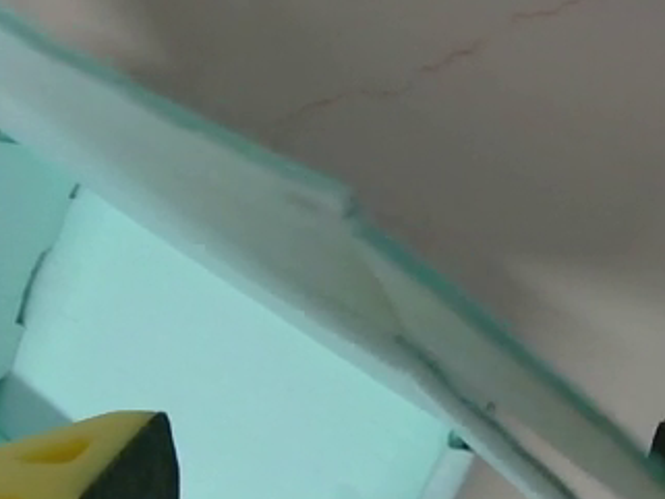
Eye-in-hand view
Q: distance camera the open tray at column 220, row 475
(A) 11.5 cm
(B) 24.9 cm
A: (B)
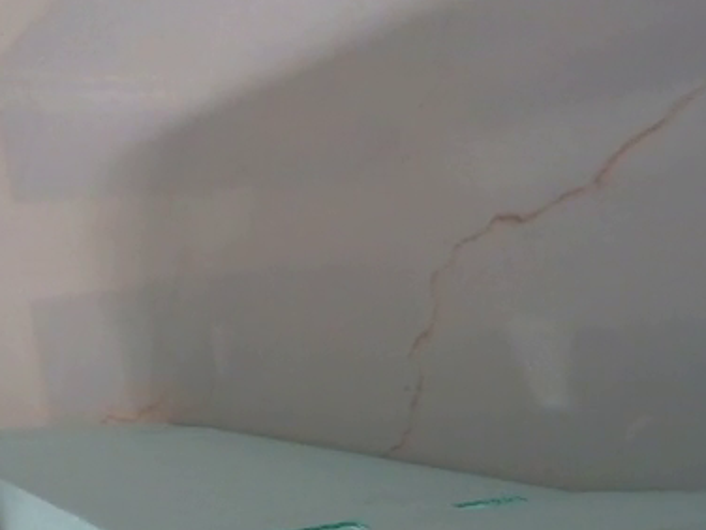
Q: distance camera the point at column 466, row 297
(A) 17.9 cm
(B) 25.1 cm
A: (A)
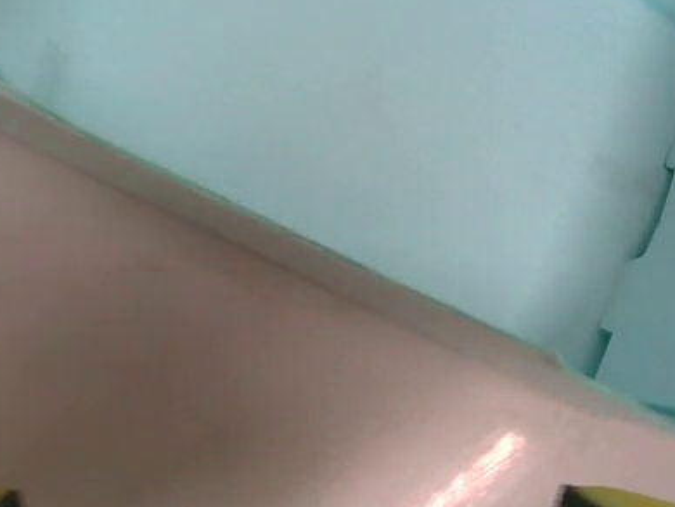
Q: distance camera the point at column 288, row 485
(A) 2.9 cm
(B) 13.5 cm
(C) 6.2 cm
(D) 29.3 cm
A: (B)
